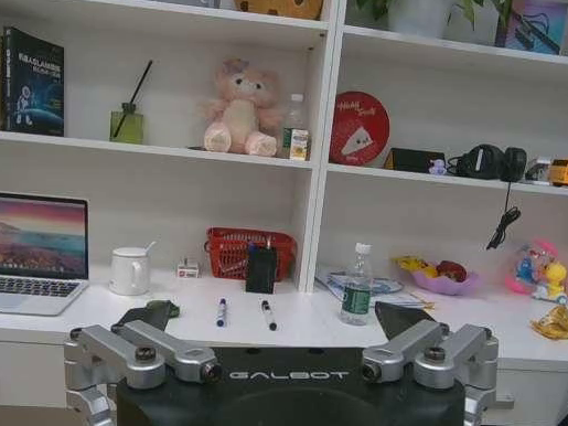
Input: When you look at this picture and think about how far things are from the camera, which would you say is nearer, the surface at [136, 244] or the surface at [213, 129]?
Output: The surface at [213, 129].
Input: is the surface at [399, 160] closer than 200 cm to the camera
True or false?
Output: True.
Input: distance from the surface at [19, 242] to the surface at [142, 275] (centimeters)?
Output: Approx. 29.2 cm.
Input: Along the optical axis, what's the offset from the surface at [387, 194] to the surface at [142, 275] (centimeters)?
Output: Approx. -43.0 cm.
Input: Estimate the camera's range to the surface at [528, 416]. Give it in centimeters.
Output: Approx. 91.2 cm.
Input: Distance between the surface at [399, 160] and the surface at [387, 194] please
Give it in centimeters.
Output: Approx. 14.5 cm.
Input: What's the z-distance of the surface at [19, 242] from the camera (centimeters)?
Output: Approx. 94.1 cm.
